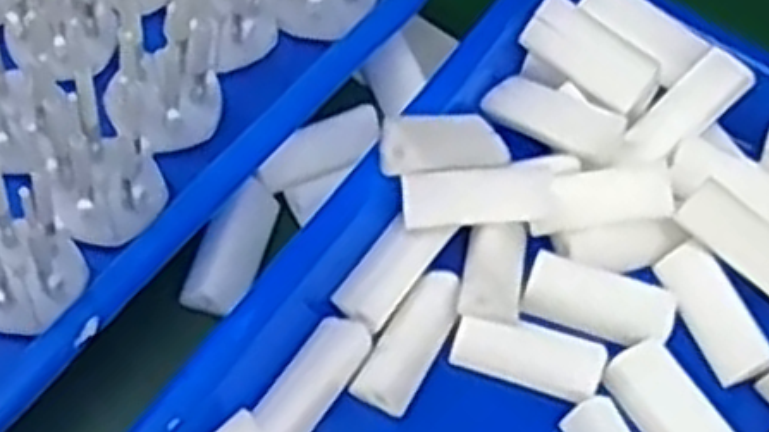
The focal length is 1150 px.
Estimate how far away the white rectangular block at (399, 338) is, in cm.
35.5
